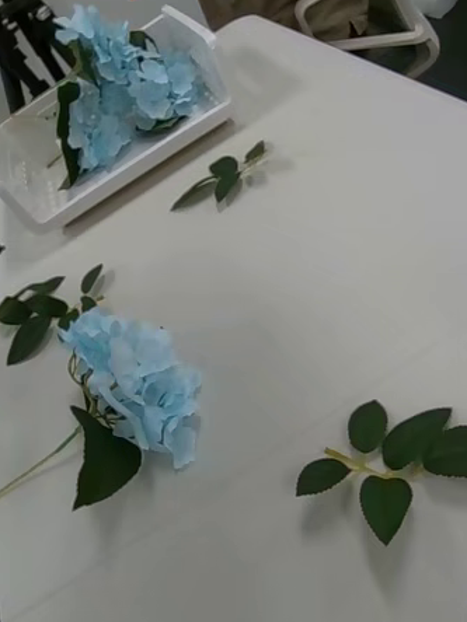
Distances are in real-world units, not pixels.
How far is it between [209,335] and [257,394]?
95mm

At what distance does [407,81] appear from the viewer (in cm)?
67.4

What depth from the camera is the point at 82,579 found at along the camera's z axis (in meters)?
0.43

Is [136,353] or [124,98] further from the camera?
[124,98]

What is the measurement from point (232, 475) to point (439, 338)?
19.4 cm

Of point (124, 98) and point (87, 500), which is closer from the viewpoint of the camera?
point (87, 500)

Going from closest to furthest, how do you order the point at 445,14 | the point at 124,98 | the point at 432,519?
the point at 432,519, the point at 124,98, the point at 445,14

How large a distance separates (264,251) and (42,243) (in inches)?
15.90

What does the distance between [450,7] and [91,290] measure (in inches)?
89.45

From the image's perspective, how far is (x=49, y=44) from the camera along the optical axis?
118.9 cm

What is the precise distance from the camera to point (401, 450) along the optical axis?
37.7 centimetres

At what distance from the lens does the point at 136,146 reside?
865mm

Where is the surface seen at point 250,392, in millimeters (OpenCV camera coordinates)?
(14, 71, 477)

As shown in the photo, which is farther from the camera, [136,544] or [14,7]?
[14,7]

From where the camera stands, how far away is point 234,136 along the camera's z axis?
77.8 centimetres

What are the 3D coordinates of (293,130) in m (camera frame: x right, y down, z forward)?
(0.078, -0.234, 0.715)

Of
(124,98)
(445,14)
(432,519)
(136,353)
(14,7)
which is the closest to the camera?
(432,519)

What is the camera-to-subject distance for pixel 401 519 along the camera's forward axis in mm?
330

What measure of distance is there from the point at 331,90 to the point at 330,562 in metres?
0.60

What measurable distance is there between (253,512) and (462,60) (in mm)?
2102

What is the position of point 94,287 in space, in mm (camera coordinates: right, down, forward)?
(-174, -29, 689)

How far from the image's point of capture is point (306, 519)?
38.6cm

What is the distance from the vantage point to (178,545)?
1.359 ft
